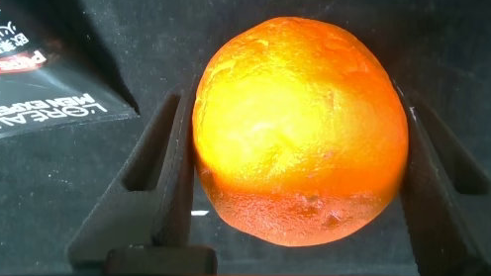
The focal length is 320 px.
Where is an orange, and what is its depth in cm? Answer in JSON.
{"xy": [299, 127], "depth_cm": 7.9}
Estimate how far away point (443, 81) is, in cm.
14.4
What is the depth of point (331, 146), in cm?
7.9
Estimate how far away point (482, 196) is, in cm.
7.5
